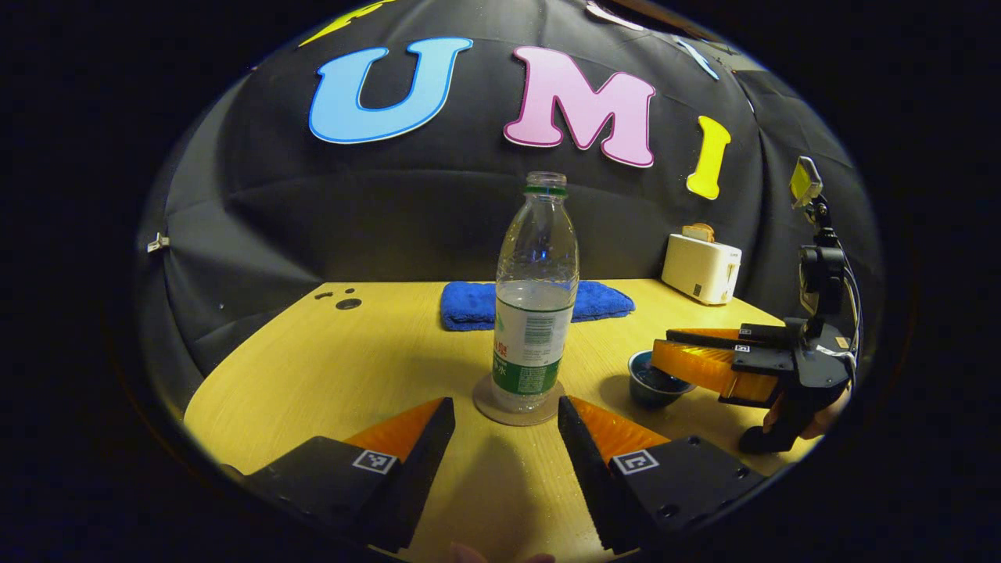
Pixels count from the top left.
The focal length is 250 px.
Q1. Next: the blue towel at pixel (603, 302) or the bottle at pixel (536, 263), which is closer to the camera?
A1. The bottle is closer to the camera.

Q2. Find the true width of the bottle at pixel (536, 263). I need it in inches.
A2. Close to 2.2 in.

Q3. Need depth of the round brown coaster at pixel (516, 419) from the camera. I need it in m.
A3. The round brown coaster at pixel (516, 419) sits about 0.203 m away.

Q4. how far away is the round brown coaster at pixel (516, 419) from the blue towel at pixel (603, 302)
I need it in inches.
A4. About 12.1 in, straight-line.

